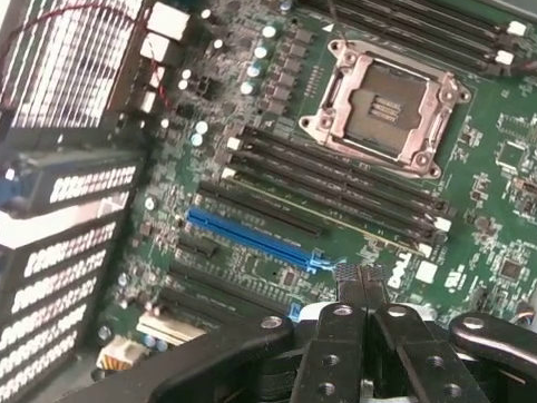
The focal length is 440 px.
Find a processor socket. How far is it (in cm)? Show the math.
Position in the image: (387, 105)
Opposite edges: (327, 87), (444, 132)
Size in pixels = √((444 − 327)² + (132 − 87)²) = 125 px
Physical size ≈ 8.6 cm
Depth = focal length × physical size / size in pixels = 440 × 8.6 / 125 = 30.3 cm
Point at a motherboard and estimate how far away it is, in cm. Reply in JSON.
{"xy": [348, 120], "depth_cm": 30.5}
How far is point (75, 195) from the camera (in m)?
0.239
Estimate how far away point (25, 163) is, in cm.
20.4
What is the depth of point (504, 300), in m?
0.309
